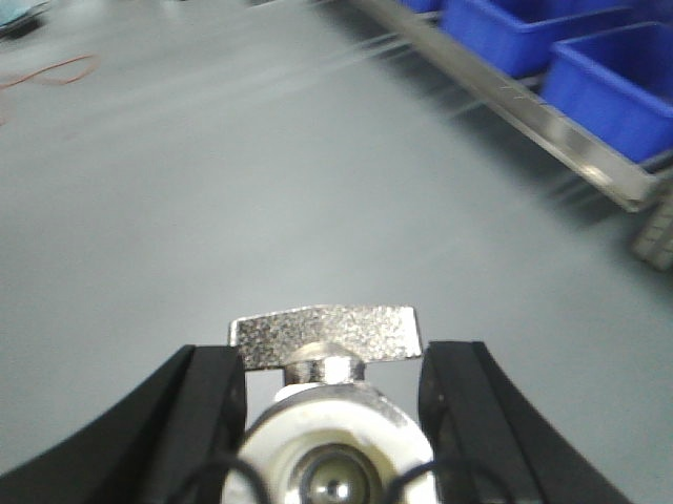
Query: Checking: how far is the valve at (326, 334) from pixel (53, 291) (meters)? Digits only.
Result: 1.518
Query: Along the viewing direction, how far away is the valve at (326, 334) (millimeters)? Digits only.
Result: 127
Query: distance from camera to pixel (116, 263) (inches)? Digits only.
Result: 59.1
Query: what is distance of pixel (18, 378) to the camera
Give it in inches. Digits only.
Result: 50.2
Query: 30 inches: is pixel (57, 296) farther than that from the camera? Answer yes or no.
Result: yes
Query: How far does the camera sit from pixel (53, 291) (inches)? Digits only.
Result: 56.7
